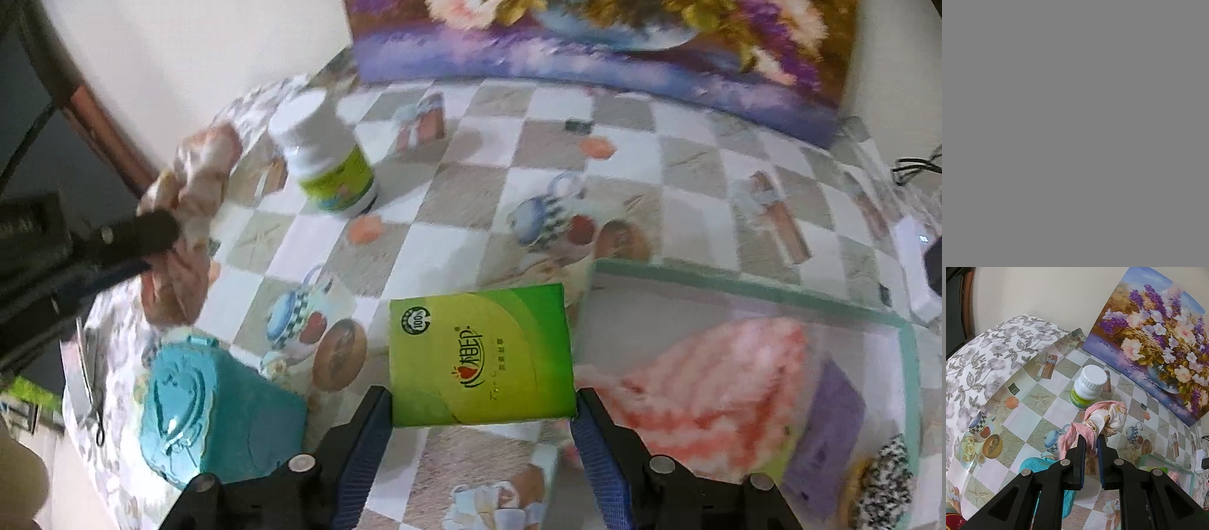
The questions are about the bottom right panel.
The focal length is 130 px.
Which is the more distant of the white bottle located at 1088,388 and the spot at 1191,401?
the spot at 1191,401

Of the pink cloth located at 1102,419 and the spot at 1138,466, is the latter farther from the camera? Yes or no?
yes

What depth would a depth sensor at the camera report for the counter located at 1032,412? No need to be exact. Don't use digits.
twenty-seven centimetres

